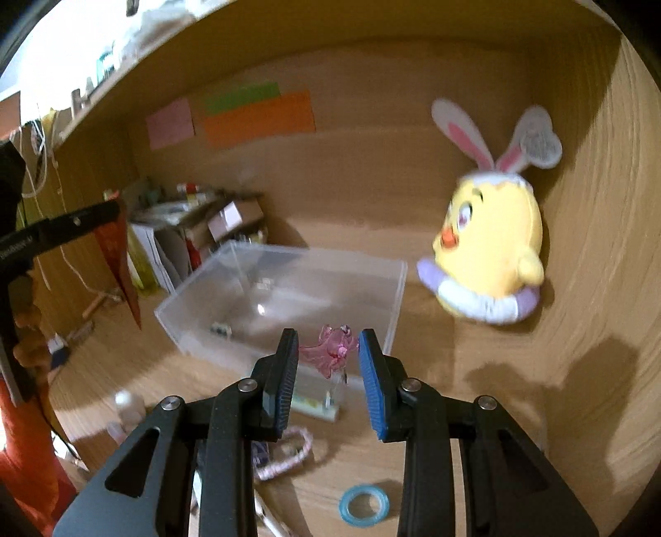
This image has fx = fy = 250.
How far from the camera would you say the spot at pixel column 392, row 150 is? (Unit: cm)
Around 32.1 cm.
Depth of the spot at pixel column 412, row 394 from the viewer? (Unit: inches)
Its depth is about 2.8 in.
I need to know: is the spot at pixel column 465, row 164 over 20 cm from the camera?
Yes.
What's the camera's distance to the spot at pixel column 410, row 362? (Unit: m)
Depth: 0.257 m.
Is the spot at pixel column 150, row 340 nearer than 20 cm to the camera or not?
No.
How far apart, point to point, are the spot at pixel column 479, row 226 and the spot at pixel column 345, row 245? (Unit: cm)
approx 24.8 cm
